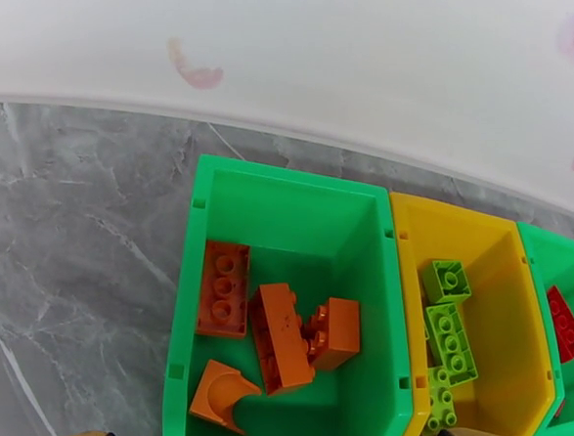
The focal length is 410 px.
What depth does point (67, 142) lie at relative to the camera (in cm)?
30.5

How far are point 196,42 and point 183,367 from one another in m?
0.267

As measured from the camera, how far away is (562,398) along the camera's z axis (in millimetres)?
208

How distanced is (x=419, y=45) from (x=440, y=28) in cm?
2.6

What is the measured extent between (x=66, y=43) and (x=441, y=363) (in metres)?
0.411

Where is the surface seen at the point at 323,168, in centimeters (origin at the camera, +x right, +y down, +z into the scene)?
(3.2, -4.4, 36.2)

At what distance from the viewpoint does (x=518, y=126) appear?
1.261 ft

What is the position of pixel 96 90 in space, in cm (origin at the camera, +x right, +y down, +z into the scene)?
(-18.1, -12.6, 34.7)

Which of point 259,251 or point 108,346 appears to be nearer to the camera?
point 108,346

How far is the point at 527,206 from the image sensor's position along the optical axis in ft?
1.427

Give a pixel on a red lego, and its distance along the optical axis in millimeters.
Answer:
(564,324), 289 millimeters

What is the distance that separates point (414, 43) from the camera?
31.9 centimetres

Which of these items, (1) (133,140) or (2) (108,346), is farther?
(1) (133,140)

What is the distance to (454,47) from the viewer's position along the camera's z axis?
0.318 metres

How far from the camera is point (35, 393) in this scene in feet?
0.653

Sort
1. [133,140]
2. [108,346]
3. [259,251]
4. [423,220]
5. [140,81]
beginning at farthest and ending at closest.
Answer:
[140,81]
[133,140]
[259,251]
[423,220]
[108,346]

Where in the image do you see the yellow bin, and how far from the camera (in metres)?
(498, 247), 0.290 metres

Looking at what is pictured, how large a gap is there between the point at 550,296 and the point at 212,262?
11.43 inches

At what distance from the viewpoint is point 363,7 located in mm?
294
